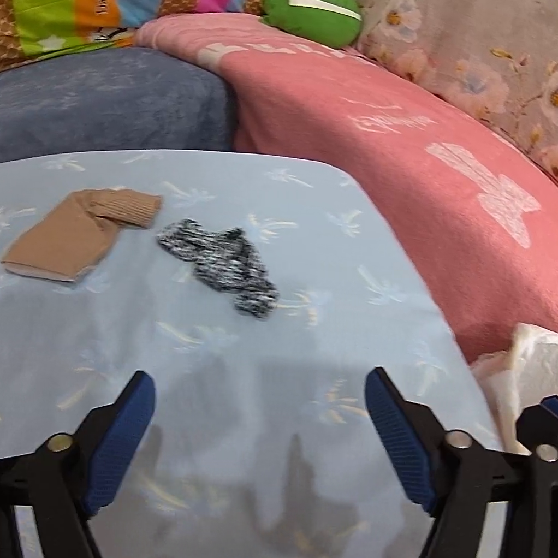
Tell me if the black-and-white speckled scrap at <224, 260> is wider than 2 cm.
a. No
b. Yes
b
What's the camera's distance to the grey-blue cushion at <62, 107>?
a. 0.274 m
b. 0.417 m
b
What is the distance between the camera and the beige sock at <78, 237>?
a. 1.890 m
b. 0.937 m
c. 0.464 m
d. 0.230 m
d
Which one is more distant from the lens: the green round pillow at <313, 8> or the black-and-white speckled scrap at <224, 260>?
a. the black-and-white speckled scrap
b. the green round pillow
b
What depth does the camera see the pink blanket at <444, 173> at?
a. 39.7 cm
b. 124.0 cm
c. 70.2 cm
a
